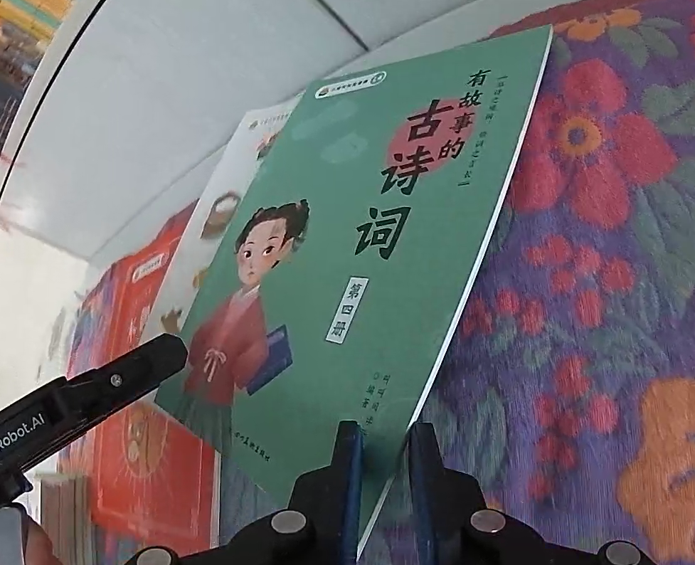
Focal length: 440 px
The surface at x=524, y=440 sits 12.4cm from the camera.
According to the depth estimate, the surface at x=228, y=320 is 21.8cm from the camera.
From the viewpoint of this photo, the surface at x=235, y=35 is 27.7cm away.
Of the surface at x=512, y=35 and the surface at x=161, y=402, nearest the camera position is the surface at x=512, y=35.
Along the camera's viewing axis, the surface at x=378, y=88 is 22.2cm out.
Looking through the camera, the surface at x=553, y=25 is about 18.2cm away.
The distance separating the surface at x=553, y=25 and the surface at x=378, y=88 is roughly 10.2cm.
